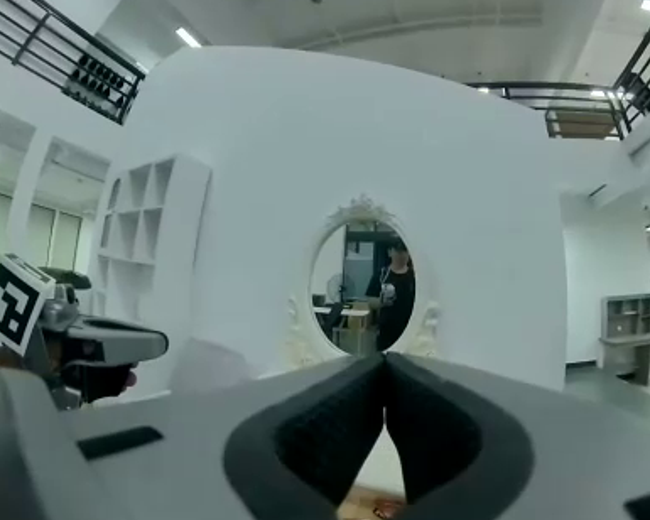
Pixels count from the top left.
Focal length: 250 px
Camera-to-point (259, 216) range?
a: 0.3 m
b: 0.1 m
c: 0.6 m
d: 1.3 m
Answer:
d
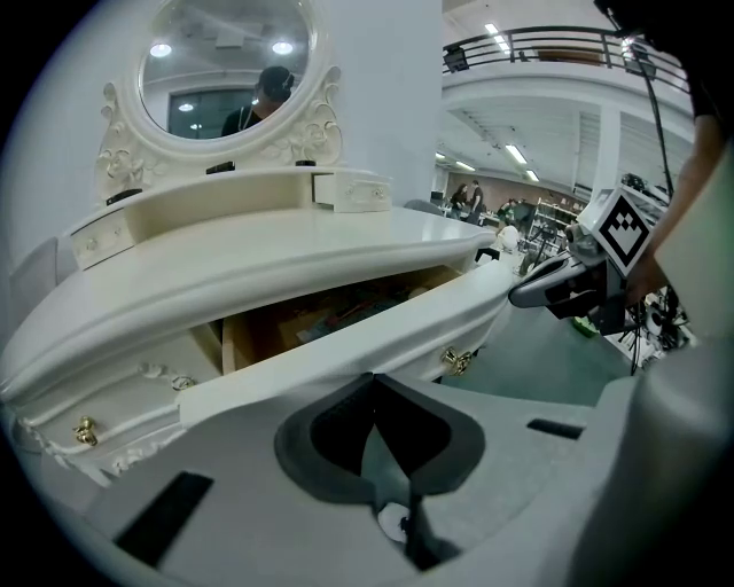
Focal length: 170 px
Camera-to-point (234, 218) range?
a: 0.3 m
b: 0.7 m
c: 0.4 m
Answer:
a
